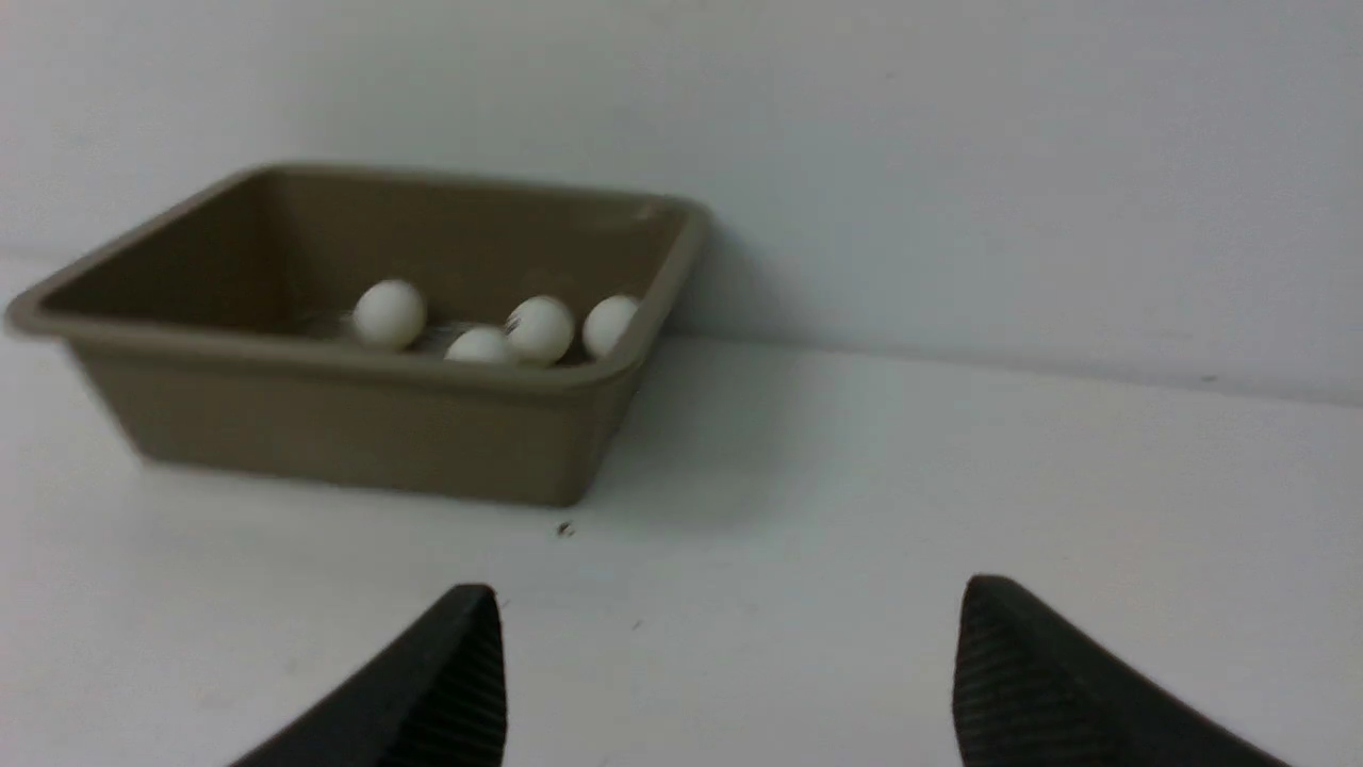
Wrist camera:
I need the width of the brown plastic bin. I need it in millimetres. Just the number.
309
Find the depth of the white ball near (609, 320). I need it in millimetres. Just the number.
580
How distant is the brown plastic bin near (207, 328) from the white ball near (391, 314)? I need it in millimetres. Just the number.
110
